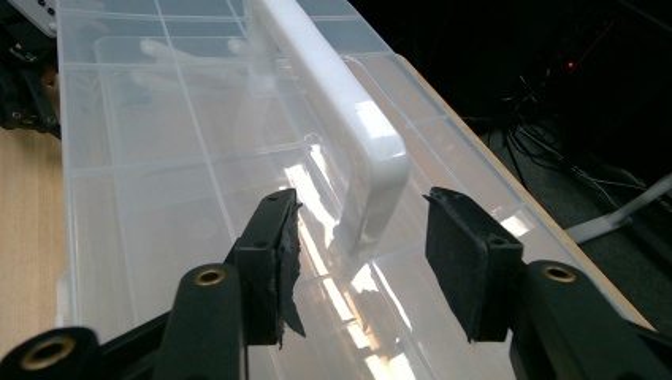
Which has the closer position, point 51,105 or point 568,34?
point 51,105

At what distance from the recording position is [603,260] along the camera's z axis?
132.4 centimetres

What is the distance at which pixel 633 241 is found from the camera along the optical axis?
142.8 centimetres

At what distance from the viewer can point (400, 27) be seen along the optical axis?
1413 millimetres

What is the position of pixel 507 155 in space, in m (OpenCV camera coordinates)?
(0.802, -0.158, 1.597)

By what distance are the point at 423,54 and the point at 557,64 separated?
0.678 meters

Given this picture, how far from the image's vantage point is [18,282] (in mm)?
243

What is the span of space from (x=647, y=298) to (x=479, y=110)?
38.03 inches

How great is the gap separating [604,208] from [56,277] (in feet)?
6.199

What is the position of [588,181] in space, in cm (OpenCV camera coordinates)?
(118.3, -4.0, 159.7)

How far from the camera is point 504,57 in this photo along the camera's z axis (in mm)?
1416

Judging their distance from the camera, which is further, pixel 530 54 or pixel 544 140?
pixel 544 140

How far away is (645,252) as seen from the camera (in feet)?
4.607

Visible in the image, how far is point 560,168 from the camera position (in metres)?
1.618

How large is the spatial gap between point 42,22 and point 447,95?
1.628m

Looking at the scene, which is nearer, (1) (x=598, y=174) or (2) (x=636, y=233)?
(2) (x=636, y=233)

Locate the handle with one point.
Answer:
[373, 159]

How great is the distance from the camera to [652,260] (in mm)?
1381
